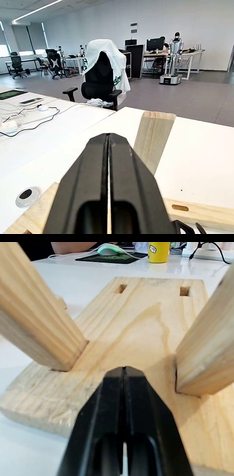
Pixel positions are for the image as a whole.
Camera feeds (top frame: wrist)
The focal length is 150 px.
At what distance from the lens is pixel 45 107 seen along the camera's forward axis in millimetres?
719

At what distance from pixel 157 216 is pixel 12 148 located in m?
0.534

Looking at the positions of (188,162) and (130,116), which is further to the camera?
(130,116)

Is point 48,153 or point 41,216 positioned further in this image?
point 48,153

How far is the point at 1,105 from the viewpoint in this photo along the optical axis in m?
0.764

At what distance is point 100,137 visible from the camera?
85 millimetres

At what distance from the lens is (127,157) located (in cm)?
6.8

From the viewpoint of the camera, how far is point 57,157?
0.408 m

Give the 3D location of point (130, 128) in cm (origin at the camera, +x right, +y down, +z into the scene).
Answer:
(4.9, 4.5, 54.4)

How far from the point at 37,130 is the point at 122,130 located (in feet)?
1.056

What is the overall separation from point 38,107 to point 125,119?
1.511ft

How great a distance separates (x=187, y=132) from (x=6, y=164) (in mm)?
564

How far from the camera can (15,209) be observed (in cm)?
27.3

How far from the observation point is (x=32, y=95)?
889 mm

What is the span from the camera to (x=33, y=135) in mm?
506

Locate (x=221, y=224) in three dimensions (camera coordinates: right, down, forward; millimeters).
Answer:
(171, 178, 241)

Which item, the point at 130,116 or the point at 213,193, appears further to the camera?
the point at 130,116

